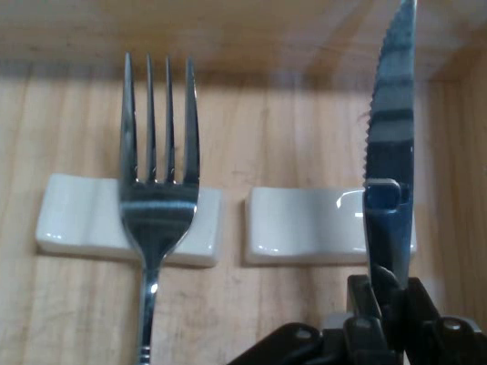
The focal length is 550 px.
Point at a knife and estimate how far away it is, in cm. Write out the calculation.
Location: (391, 174)
Opposite edges: (367, 142), (413, 142)
Apparent span = 413 − 367 = 46 px
Real span ≈ 1.4 cm
Distance = focal length × real span / apparent span = 550 × 1.4 / 46 = 16.7 cm
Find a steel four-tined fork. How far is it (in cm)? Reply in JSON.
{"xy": [156, 210], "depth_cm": 22.9}
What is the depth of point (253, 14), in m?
0.238
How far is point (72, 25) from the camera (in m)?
0.244
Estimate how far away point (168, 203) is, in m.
0.230
